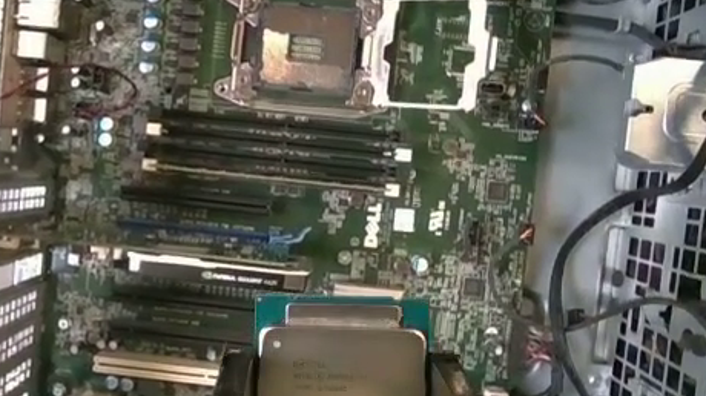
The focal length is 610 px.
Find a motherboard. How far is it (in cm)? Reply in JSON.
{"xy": [290, 102], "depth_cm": 35.8}
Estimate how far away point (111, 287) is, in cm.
36.6
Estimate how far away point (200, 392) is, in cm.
35.5
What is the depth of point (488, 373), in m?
0.36
